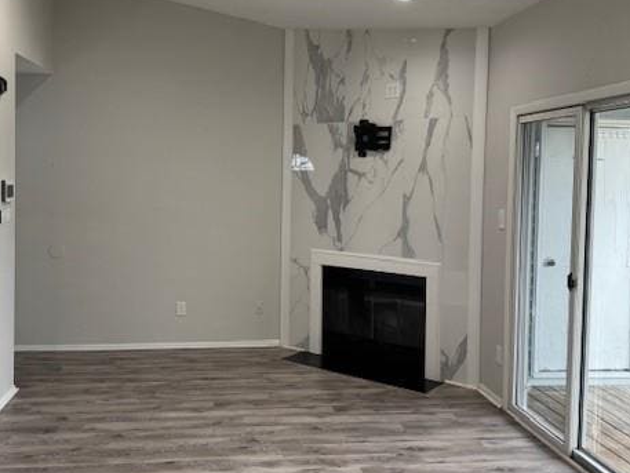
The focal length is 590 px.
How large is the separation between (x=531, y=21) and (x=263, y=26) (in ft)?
7.51

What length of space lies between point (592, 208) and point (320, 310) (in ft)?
8.19

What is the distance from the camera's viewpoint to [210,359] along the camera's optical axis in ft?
16.2

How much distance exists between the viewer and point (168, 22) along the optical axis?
195 inches

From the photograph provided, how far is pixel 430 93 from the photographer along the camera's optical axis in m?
4.61

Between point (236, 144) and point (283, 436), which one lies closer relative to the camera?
point (283, 436)

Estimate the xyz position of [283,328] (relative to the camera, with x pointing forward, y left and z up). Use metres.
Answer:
(5.34, 0.29, -0.83)

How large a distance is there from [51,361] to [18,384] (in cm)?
51

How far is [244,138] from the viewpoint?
17.0 feet

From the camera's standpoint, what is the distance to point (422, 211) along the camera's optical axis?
4682 millimetres

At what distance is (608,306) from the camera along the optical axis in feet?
13.5

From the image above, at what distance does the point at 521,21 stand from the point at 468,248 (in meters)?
1.67

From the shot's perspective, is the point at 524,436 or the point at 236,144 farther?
the point at 236,144

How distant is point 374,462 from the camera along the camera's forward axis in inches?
129

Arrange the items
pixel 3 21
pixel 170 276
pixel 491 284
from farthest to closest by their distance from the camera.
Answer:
1. pixel 170 276
2. pixel 491 284
3. pixel 3 21

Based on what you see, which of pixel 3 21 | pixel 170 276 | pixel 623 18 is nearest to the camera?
pixel 623 18

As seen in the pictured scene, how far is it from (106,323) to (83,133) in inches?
64.9

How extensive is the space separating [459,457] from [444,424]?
451 mm

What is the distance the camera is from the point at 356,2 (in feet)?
13.5

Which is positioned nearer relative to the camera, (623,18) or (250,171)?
(623,18)

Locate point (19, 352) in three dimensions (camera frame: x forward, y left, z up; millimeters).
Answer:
(4877, 2477, -970)

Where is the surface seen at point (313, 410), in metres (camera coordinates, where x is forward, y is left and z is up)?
(3.97, 0.01, -1.14)

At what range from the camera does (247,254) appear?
5.26m
